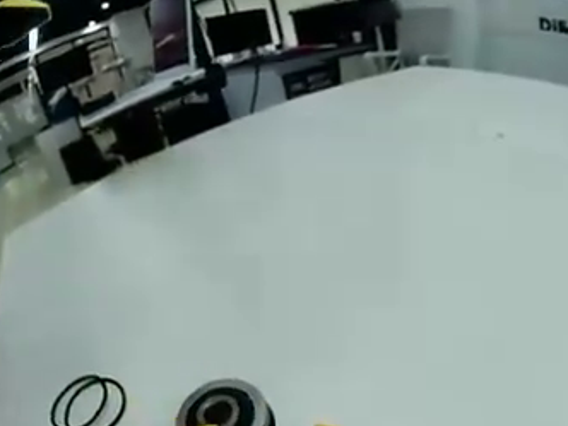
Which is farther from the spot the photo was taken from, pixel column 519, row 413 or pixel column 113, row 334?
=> Pixel column 113, row 334
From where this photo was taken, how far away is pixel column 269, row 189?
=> 14.6 inches
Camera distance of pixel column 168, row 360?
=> 7.5 inches
